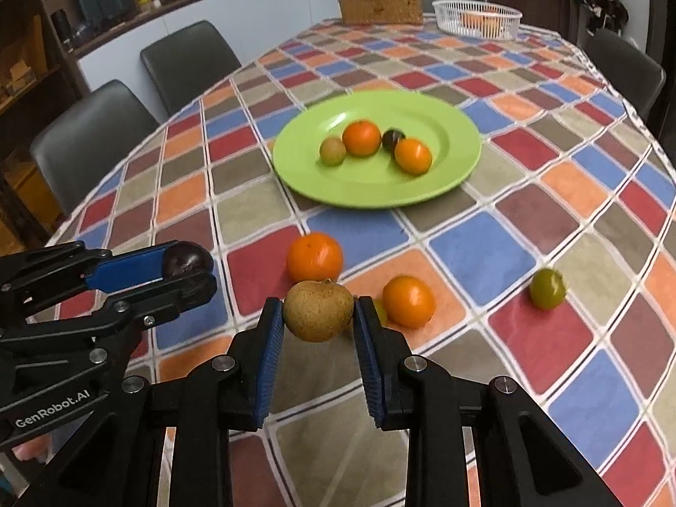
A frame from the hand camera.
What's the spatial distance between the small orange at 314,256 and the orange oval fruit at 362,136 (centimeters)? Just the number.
14.7
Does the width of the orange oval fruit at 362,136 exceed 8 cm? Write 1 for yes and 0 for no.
0
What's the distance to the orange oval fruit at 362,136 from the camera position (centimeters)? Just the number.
29.1
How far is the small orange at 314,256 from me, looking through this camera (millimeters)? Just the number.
200
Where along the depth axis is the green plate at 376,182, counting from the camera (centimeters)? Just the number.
27.8
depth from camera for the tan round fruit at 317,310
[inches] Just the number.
4.3
